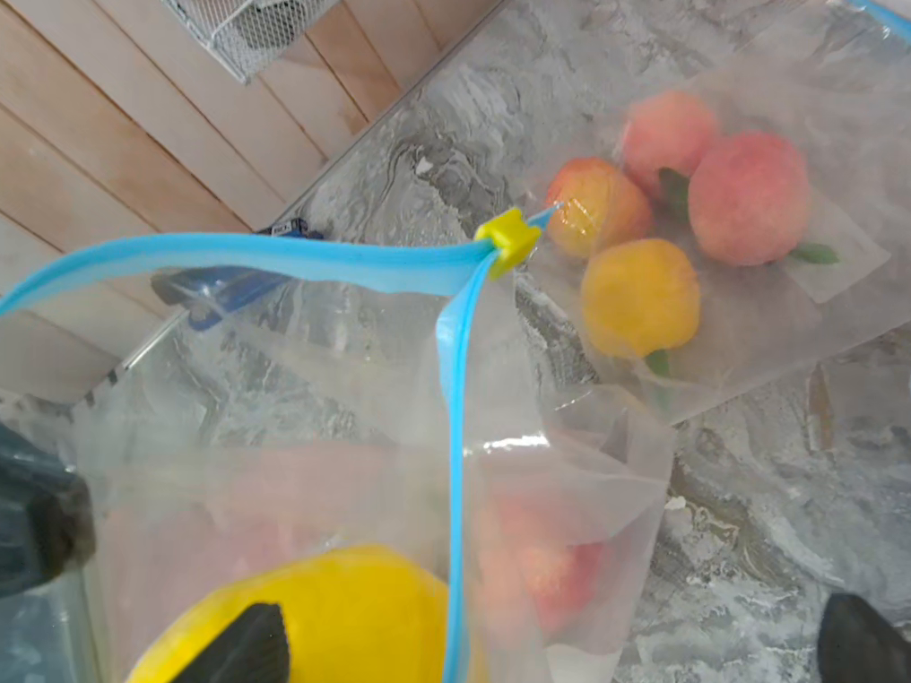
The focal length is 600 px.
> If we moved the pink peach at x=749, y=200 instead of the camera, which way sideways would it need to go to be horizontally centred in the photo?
Left.
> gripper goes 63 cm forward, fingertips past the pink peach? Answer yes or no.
Yes.
